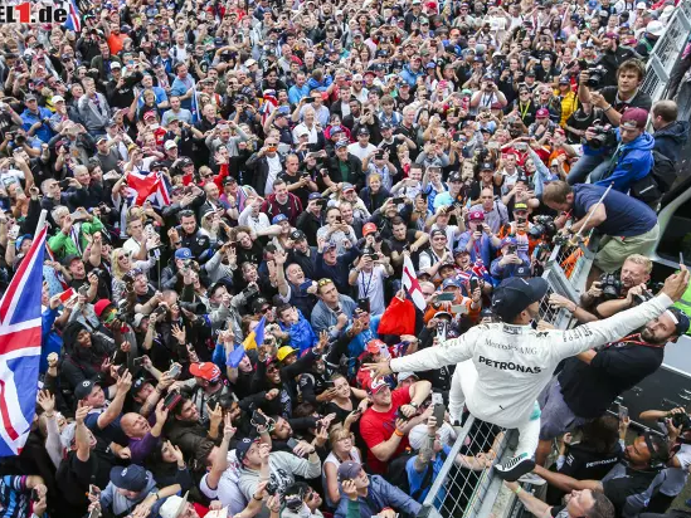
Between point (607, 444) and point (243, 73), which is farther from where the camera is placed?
point (243, 73)

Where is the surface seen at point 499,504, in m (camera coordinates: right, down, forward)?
(1.08, 1.74, 4.76)

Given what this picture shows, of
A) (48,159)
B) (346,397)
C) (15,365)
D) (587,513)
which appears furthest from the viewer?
(48,159)

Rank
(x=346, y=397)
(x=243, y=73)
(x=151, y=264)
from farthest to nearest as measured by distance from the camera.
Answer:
(x=243, y=73)
(x=151, y=264)
(x=346, y=397)

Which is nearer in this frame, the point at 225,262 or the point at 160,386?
the point at 160,386

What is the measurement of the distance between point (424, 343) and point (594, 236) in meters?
1.97

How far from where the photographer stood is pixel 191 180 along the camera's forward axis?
9543mm

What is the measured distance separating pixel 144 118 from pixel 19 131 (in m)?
2.00

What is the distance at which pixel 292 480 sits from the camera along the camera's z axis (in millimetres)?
5332

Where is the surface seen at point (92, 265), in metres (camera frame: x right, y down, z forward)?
(-2.98, 0.08, 7.77)

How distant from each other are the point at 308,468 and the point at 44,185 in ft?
17.6

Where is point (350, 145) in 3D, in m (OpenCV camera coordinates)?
(0.08, -1.84, 10.76)

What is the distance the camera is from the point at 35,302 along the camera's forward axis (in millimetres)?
5418

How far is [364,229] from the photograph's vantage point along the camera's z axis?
27.5 feet

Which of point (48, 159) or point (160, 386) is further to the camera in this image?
point (48, 159)

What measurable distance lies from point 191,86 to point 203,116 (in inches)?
64.5

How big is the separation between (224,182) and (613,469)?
637 cm

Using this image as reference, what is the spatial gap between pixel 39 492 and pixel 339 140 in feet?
22.3

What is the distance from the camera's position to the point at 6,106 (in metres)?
10.4

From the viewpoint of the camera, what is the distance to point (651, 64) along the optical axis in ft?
33.5

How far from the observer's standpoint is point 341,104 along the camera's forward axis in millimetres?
12086

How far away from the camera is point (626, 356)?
4.80m

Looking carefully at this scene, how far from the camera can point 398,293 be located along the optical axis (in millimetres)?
7413
